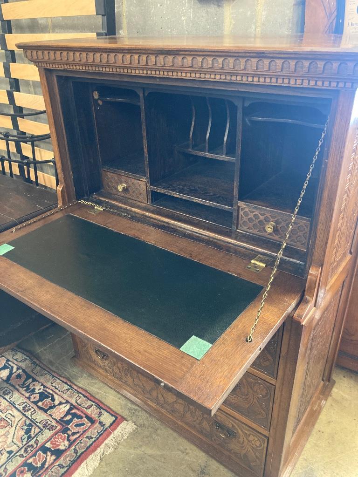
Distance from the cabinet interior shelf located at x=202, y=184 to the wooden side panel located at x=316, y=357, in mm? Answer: The distance is about 673 mm.
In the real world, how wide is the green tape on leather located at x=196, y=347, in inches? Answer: Something like 2.1 in.
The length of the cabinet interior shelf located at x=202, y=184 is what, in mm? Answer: Around 262 mm, longest side.
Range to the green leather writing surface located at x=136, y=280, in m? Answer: The depth is 1.646 m.
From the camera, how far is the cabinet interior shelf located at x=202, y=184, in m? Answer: Around 1.921 m.
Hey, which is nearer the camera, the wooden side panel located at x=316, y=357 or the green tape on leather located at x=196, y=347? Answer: Looks like the green tape on leather.
